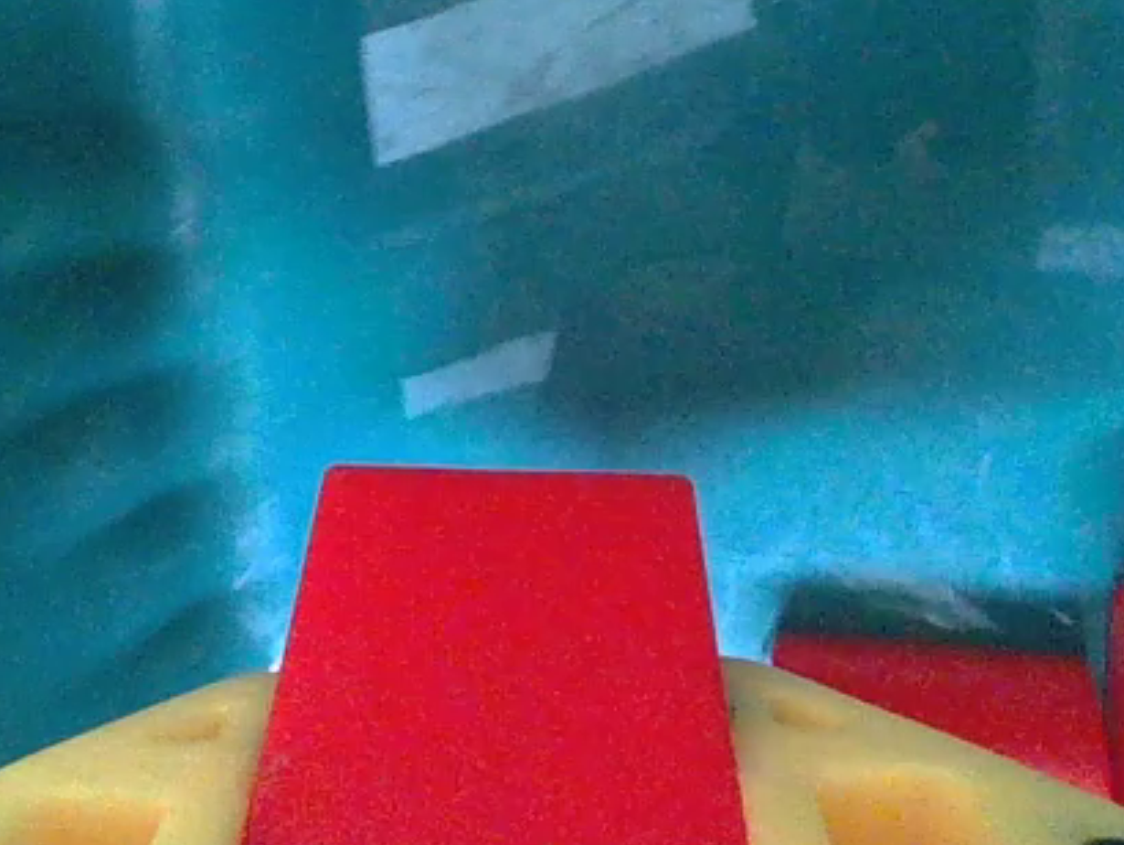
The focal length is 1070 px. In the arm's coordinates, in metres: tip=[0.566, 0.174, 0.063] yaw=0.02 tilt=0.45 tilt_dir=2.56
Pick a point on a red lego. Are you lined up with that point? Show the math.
Red lego: pixel (505, 714)
Going straight down, the gripper lands at: (596, 561)
Gap right in the picture ≈ 0.008 m (as if seen from straight overhead; perspective puts the point's pixel left of the landing spot)
Gap up in the picture ≈ 0.012 m (as if seen from straight overhead; perspective puts the point's pixel below the landing spot)
Picture right, in the arm's axes = (cos(yaw), sin(yaw)) = (cos(0.02), sin(0.02)) = (1.000, 0.020)
Picture up, in the arm's axes = (-sin(yaw), cos(yaw)) = (-0.020, 1.000)
Move = gap right × picture right + gap up × picture up = 0.008 × (1.000, 0.020) + 0.012 × (-0.020, 1.000) = (0.008, 0.012) m
Goal = tip + move = (0.566, 0.174) + (0.008, 0.012) = (0.574, 0.186) m
Length of the move = √(0.008² + 0.012²) = 0.014 m
Lined up (within 0.02 m)? 0.014 < 0.02, so yes
